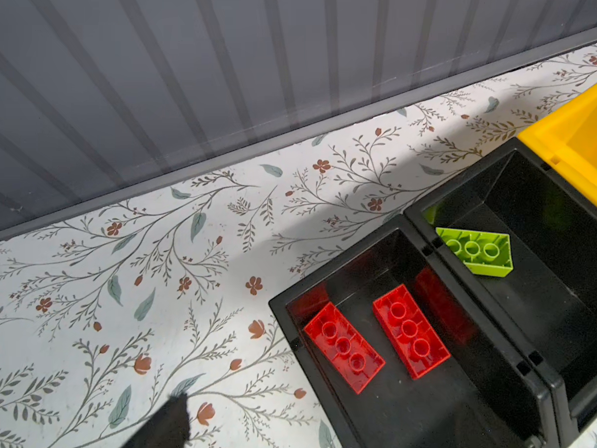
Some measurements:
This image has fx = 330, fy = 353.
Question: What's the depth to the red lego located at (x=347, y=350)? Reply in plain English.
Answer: The red lego located at (x=347, y=350) lies at roughly 0.263 meters from the camera.

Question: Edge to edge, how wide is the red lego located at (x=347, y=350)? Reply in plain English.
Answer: The breadth of the red lego located at (x=347, y=350) is about 0.031 meters.

